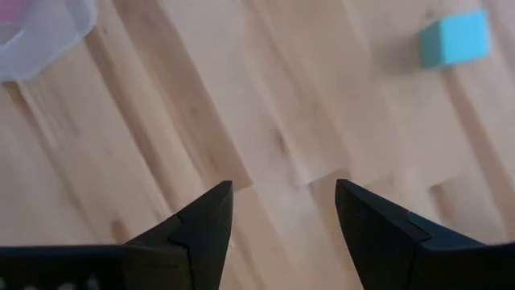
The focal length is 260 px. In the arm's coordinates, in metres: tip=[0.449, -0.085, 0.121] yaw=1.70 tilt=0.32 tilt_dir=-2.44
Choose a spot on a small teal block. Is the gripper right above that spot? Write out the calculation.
Small teal block: pixel (456, 36)
Going straight down, the gripper lands at: (300, 154)
Gap right in the image ≈ 0.106 m
Gap up in the image ≈ 0.086 m
Image right, in the arm's axes = (cos(yaw), sin(yaw)) = (cos(1.70), sin(1.70)) = (-0.129, 0.992)
Image up, in the arm's axes = (-sin(yaw), cos(yaw)) = (-0.992, -0.129)
Move = gap right × image right + gap up × image up = 0.106 × (-0.129, 0.992) + 0.086 × (-0.992, -0.129) = (-0.099, 0.094) m
Target = tip + move = (0.449, -0.085) + (-0.099, 0.094) = (0.350, 0.009) m
Length of the move = √((-0.099)² + 0.094²) = 0.137 m
Lined up (within 0.02 m)? 0.137 ≥ 0.02, so no
